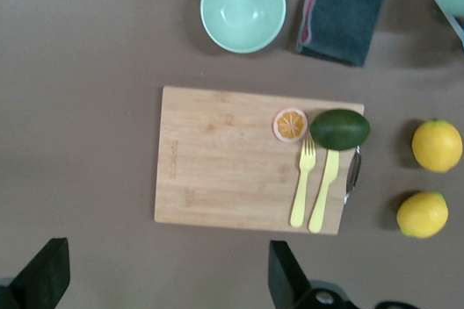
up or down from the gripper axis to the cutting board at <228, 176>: down
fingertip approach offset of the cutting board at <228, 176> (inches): 16
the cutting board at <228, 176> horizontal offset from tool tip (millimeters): right: 73
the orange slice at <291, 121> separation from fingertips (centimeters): 43
